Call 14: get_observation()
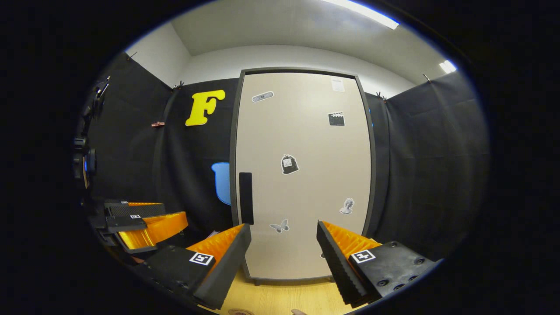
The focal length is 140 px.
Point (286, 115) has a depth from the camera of 34.7cm.
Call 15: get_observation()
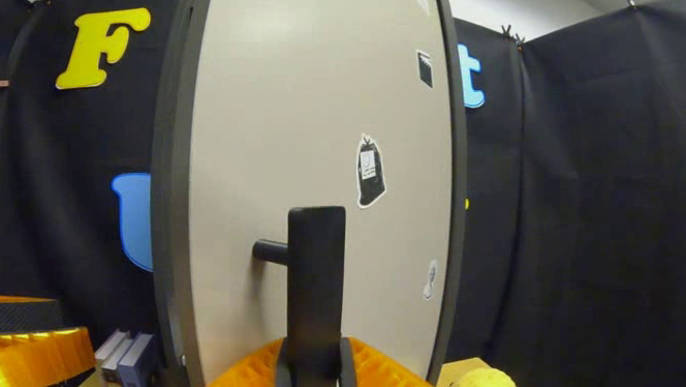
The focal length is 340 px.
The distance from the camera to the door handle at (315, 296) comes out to 11.9cm.
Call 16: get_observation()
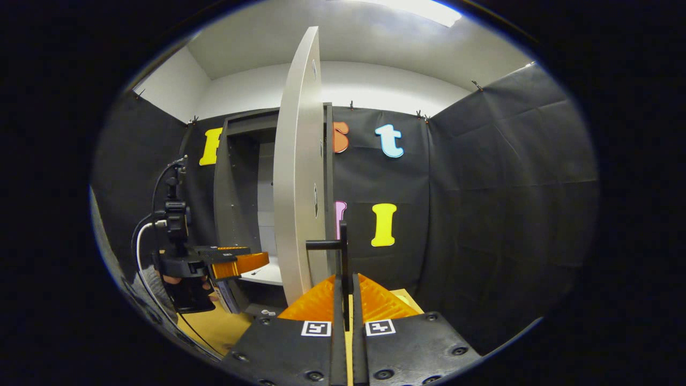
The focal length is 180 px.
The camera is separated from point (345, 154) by 108.2cm.
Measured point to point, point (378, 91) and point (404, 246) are 147.6cm apart.
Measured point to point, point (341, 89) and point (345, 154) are 71.5cm apart.
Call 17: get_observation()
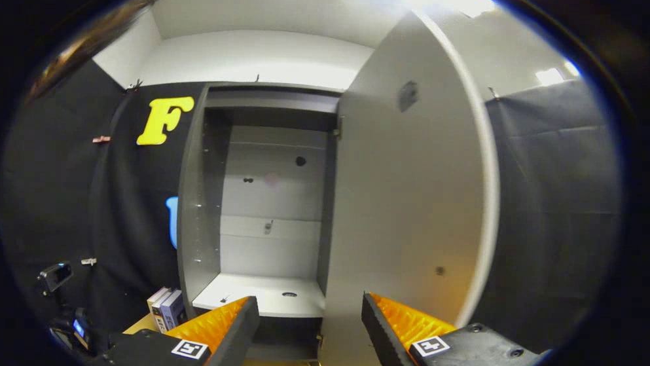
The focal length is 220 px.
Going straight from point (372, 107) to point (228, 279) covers 70.8cm.
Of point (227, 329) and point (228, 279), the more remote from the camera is point (228, 279).
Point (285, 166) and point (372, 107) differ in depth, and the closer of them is point (372, 107).
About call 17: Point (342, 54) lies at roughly 131.4cm from the camera.
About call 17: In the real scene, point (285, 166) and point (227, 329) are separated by 72.8cm, point to point.
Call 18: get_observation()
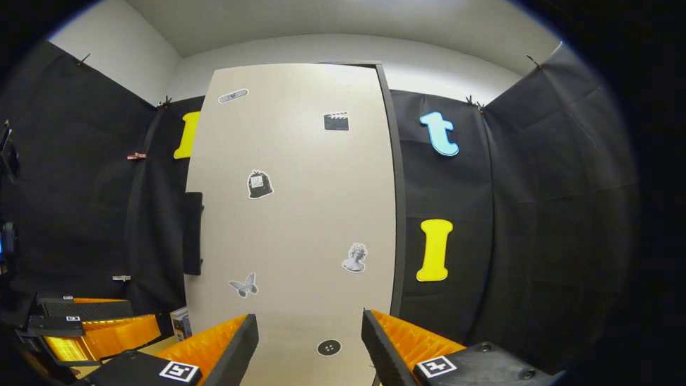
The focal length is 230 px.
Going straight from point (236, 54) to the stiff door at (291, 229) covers 162.0cm.
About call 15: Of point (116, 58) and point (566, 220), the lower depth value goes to point (116, 58).
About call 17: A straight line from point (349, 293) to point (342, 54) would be 167.1cm long.
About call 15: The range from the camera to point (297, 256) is 11.5cm.
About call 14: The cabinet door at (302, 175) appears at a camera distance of 33.6cm.
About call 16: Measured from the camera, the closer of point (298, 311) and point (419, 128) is point (298, 311).
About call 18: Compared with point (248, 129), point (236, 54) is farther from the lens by 83.9cm.
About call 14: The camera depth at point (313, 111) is 34.3cm.
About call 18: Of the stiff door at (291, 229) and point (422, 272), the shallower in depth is the stiff door at (291, 229).
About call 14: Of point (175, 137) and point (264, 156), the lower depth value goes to point (264, 156).
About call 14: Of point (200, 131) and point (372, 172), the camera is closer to point (372, 172).
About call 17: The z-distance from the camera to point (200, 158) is 46.9cm.
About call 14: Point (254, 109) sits 35.4cm from the camera.
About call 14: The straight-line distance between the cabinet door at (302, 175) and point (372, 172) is 19.8cm.
